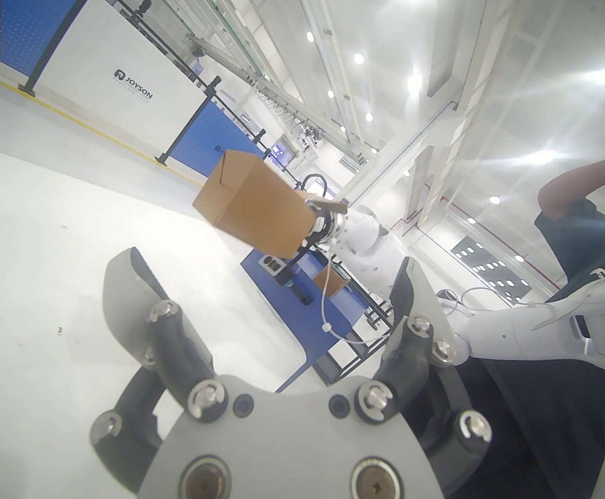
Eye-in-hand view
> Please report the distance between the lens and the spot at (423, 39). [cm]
396.7 centimetres
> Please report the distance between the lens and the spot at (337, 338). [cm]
63.2 centimetres
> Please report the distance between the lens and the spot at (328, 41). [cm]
425.1 centimetres
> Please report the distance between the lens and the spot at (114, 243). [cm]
42.8 centimetres
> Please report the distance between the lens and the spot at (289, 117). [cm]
629.7 centimetres
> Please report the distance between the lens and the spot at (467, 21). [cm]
376.8 centimetres
